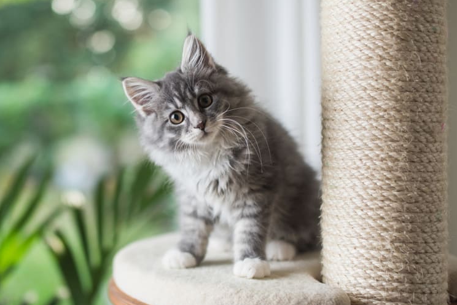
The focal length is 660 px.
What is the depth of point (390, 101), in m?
0.577
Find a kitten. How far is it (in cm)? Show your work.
Location: (225, 165)
Endpoints: (168, 73), (286, 259)
Size in pixels = sqrt((286 - 168)^2 + (259 - 73)^2) = 220 px
Actual size: about 22.2 cm
Distance from the camera = focal length * actual size / size in pixels = 660 * 22.2 / 220 = 66.6 cm
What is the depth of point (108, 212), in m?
0.895
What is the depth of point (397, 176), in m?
0.577
